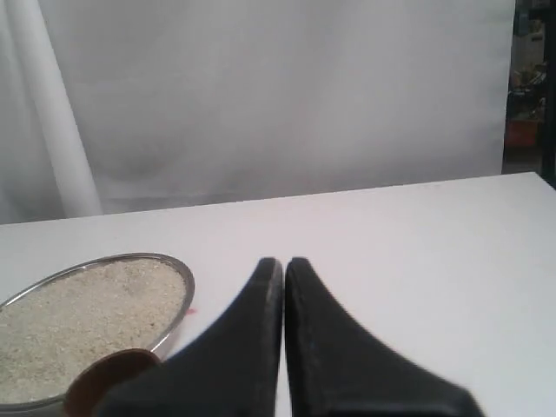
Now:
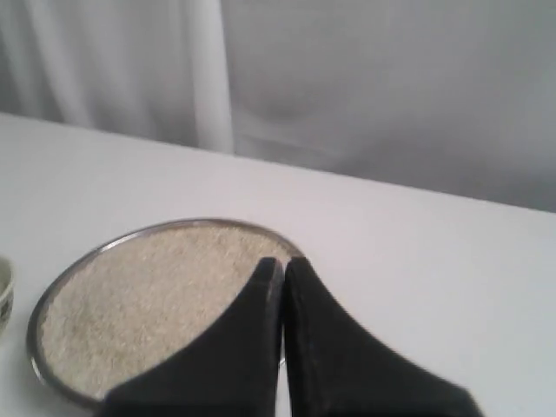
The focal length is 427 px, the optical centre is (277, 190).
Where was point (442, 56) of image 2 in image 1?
[253, 97]
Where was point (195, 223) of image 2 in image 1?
[81, 268]
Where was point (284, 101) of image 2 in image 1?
[139, 159]
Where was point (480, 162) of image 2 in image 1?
[305, 169]
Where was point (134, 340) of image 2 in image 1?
[50, 355]
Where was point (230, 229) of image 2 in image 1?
[114, 263]
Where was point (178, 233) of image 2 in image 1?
[67, 280]
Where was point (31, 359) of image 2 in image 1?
out of view
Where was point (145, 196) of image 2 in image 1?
[25, 269]
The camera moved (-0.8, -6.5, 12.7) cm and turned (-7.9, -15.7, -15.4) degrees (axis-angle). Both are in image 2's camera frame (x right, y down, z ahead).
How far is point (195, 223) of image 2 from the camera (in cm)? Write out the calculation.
Same point in image 1: (81, 268)
Lens distortion: small
Corrected for the turn = (81, 268) rotated by (7.9, 15.7, 15.4) degrees = (205, 170)
Disparity in y = 170 - 223 = -53 px
Pixels from centre = 170 - 190 = -20 px
Depth = (focal length * move down - pixels from centre * move ahead) / disparity = (427 * (-6.5) - (-20) * 12.7) / (-53) = (-2775.5 - (-254)) / (-53) = -2521.5 / (-53) = 47.6 cm
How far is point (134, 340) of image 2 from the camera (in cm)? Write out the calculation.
Same point in image 1: (50, 355)
Lens distortion: small
Corrected for the turn = (50, 355) rotated by (7.9, 15.7, 15.4) degrees = (165, 235)
Disparity in y = 235 - 340 = -105 px
Pixels from centre = 235 - 190 = 45 px
Depth = (focal length * move down - pixels from centre * move ahead) / disparity = (427 * (-6.5) - 45 * 12.7) / (-105) = (-2775.5 - 571.5) / (-105) = -3347 / (-105) = 31.9 cm
